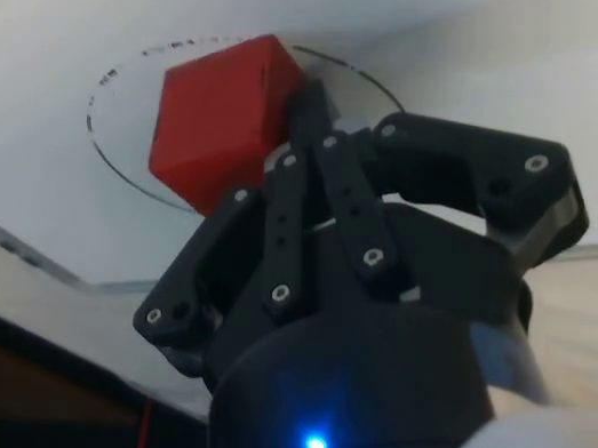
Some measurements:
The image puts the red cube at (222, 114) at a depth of 24.2 cm.
